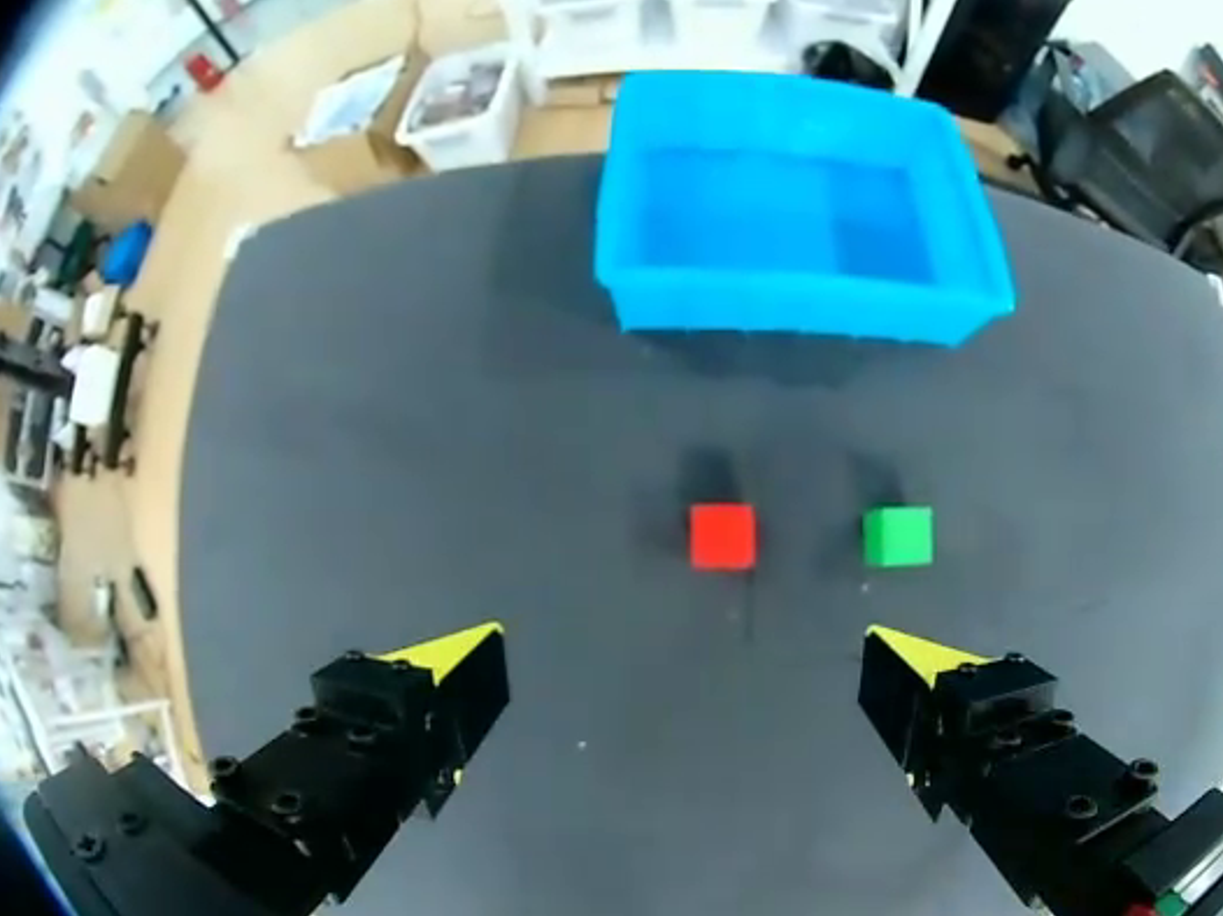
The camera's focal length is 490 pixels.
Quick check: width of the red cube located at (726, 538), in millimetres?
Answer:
approximately 33 mm
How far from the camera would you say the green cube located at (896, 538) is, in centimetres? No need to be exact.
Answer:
approximately 24 cm
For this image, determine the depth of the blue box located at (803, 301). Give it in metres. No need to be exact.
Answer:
approximately 0.24 m
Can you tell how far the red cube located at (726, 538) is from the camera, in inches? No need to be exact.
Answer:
approximately 9 in
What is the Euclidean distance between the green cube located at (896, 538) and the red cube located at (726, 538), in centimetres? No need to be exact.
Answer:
approximately 9 cm
